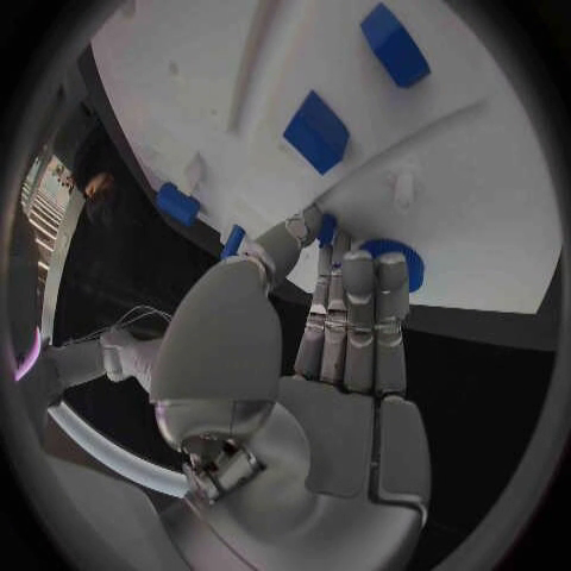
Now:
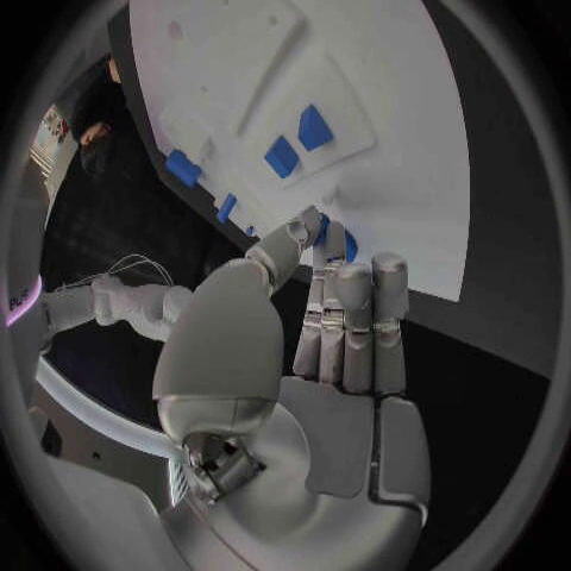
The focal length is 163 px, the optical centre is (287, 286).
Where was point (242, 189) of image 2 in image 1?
[250, 216]
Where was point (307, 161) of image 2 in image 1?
[364, 135]
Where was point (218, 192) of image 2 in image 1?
[222, 226]
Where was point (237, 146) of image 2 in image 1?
[235, 151]
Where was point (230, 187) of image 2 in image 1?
[234, 217]
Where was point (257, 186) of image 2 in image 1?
[271, 207]
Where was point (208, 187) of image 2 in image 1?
[211, 222]
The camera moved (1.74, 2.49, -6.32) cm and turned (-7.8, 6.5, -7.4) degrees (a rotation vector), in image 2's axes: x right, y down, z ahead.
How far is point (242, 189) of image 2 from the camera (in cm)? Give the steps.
In image 1: (250, 216)
Lens distortion: too large to triangulate
Depth ≈ 21.1 cm
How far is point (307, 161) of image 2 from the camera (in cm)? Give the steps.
In image 1: (364, 135)
Lens distortion: too large to triangulate
Depth ≈ 11.3 cm
